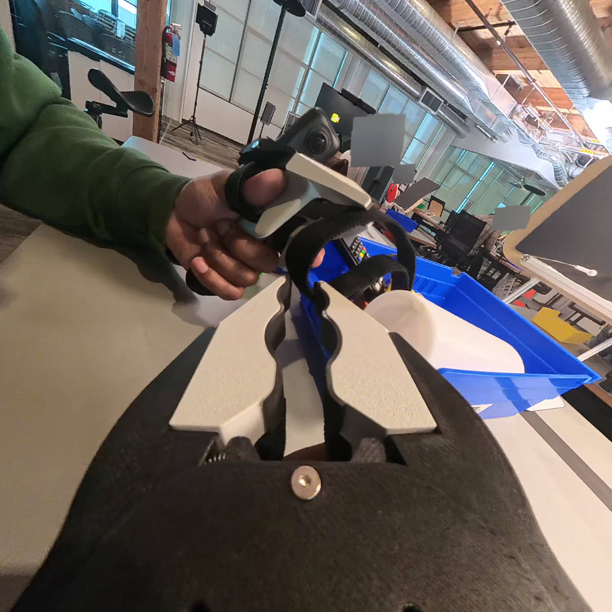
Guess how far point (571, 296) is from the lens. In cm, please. 41.3 cm.
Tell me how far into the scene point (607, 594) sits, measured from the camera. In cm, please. 20.0 cm.
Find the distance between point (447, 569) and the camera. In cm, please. 4.1 cm.
